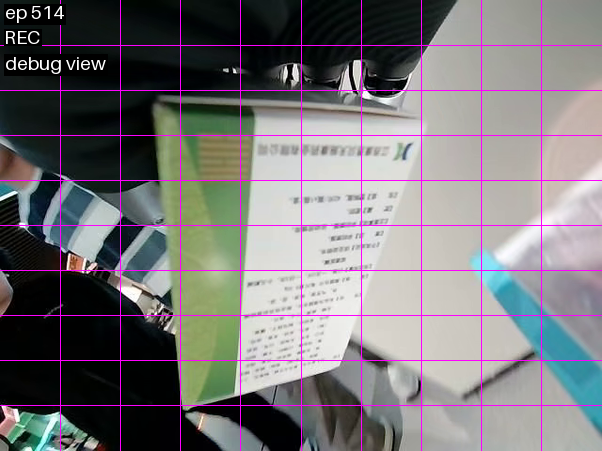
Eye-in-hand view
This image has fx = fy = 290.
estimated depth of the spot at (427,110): 51.6 cm
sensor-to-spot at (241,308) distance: 6.7 cm
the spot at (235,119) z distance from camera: 4.7 cm
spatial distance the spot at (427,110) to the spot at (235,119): 56.1 cm
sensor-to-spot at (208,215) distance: 5.4 cm
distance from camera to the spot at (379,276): 70.0 cm
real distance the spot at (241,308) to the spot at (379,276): 67.4 cm
